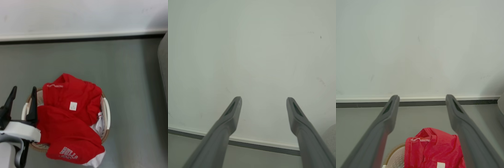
Point column 170, row 53 sits 63.4 centimeters from the camera.
Along the camera's viewing axis, point column 175, row 123 is 82.1 centimeters out.
From the viewpoint of this photo, point column 322, row 10 is 36.9 centimeters away.
The distance of point column 193, row 59 from point column 175, row 123 is about 51.5 centimeters.
How much farther point column 193, row 59 is than point column 218, row 159 from the camera: 53.8 centimeters.
The depth of point column 333, row 70 is 40.9 centimeters.
The photo places point column 201, row 45 at a depth of 56.1 centimeters.
A straight line from point column 333, row 70 to point column 218, row 159 would be 48.9 centimeters long.
